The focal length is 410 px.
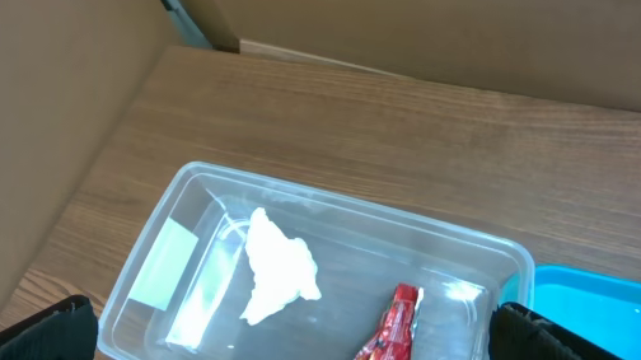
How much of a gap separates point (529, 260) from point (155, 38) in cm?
59.8

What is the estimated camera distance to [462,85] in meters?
0.528

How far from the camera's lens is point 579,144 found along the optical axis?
45.0cm

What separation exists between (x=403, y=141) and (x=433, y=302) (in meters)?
0.185

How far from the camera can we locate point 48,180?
0.516 metres

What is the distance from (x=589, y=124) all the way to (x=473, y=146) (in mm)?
121

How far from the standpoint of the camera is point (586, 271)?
0.369m

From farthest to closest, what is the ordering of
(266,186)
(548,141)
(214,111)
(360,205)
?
1. (214,111)
2. (548,141)
3. (266,186)
4. (360,205)

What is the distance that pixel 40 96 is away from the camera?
0.480 meters

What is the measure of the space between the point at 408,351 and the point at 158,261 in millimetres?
244

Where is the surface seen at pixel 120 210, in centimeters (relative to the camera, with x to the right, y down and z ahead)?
(-26.1, 4.0, 52.2)

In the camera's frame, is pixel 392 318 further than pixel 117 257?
No

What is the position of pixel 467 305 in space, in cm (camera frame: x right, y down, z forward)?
(13.5, 11.7, 39.2)

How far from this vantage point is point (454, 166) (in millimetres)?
466

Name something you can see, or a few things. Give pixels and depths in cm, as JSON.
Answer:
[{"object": "red snack wrapper", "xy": [385, 349], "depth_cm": 35.9}]

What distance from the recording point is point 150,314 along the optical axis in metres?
0.393

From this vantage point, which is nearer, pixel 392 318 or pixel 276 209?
pixel 392 318

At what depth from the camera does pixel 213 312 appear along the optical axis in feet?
1.417
